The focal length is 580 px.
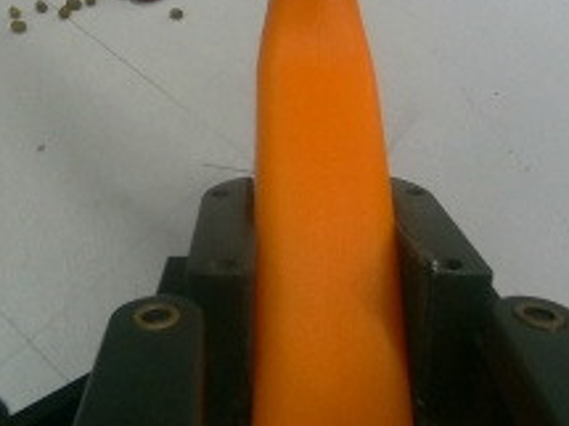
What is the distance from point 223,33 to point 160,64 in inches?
1.23

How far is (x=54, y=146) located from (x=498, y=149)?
0.535 feet

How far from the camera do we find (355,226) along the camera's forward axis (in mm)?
89

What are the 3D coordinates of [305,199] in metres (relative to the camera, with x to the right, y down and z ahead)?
(0.003, -0.002, 0.091)

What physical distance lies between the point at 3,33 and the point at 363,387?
7.94 inches

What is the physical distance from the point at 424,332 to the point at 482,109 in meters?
0.174

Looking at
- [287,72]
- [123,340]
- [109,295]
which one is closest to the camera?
[123,340]

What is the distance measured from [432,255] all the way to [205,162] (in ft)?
0.427

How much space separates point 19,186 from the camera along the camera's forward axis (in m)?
0.183

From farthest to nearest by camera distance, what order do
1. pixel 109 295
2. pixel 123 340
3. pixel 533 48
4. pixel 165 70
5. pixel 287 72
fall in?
pixel 533 48, pixel 165 70, pixel 109 295, pixel 287 72, pixel 123 340

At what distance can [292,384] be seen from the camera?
7.8cm

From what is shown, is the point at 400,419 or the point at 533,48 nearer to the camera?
the point at 400,419

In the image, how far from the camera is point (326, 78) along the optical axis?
0.338 ft

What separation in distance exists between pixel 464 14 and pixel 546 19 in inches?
1.57

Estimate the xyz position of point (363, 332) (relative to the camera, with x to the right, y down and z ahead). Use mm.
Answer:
(11, 16, 81)

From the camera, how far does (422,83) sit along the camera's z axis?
233 millimetres

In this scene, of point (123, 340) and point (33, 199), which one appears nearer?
point (123, 340)

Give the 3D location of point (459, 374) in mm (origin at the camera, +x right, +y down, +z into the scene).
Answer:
(23, 22, 79)

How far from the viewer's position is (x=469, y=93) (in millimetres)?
234

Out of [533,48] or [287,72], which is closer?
[287,72]

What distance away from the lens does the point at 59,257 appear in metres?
0.173

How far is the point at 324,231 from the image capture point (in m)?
0.088

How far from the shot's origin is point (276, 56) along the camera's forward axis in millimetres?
108
